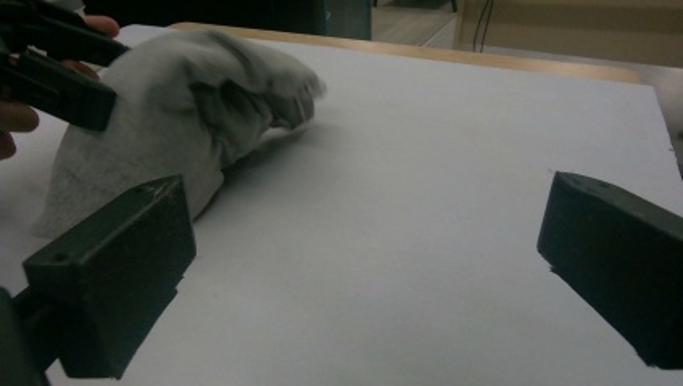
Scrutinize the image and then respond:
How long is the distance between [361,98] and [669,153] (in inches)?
10.25

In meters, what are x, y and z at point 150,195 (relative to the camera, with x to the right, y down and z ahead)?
(-0.040, 0.001, 0.073)

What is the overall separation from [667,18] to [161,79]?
160.6cm

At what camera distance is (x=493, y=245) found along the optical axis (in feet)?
0.68

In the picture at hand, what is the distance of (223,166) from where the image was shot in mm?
260

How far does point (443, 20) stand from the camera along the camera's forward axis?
115.21 inches

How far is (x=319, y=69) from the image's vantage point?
0.44m

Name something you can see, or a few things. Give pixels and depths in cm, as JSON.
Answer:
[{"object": "cloth", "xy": [177, 121], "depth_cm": 21.0}]

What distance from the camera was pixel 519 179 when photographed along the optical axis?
0.834 feet

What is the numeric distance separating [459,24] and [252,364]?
1.61m

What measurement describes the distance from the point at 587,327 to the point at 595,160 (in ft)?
0.50

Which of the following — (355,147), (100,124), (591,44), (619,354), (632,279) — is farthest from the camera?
(591,44)

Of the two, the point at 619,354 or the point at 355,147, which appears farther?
the point at 355,147

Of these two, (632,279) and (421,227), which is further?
(421,227)

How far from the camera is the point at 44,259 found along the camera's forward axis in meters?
0.05

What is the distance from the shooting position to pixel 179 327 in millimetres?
181

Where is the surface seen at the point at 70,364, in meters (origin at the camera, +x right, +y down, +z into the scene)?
(-0.047, 0.030, 0.060)

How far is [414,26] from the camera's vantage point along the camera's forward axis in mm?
2842
